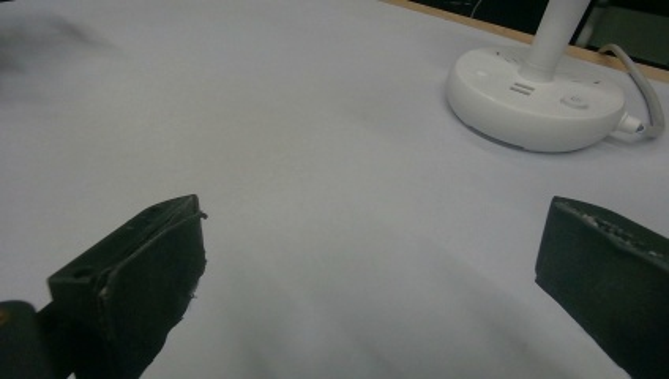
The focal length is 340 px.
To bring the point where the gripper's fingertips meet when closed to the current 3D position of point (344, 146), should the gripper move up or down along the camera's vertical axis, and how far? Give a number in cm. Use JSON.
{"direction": "up", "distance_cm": 3.5}

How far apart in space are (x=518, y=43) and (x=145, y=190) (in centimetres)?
40.0

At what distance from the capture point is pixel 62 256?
16.1 cm

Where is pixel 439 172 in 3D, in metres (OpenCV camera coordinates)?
(0.066, -0.010, 0.213)

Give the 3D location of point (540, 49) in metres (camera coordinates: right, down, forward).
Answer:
(0.140, -0.095, 0.231)

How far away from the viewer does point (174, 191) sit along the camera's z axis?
195 millimetres

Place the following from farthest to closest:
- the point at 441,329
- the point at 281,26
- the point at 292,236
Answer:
1. the point at 281,26
2. the point at 292,236
3. the point at 441,329

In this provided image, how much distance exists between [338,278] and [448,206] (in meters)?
0.078

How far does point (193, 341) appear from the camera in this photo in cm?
13.5

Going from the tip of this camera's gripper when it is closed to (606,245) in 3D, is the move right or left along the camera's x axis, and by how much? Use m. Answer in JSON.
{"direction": "right", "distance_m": 0.046}

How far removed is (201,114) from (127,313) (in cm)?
21.7

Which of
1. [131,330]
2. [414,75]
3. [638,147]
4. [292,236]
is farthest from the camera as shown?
[414,75]

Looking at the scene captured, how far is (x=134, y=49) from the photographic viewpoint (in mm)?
329

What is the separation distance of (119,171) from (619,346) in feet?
0.771

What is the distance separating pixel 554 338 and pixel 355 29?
354 millimetres

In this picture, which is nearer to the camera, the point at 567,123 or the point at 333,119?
the point at 567,123

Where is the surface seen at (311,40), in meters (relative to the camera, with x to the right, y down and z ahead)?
(-0.024, -0.157, 0.362)

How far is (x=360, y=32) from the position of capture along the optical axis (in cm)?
38.1

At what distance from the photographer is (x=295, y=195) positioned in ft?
0.643

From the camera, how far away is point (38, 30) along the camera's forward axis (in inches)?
13.87

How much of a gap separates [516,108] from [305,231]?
0.507ft

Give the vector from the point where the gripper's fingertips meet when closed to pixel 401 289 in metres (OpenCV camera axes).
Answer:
(0.022, 0.039, 0.042)

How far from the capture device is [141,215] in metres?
0.075

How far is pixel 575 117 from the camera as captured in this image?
210 millimetres

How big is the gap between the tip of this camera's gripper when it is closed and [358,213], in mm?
75

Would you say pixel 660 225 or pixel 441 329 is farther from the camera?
pixel 660 225

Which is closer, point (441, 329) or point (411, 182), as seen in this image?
point (441, 329)
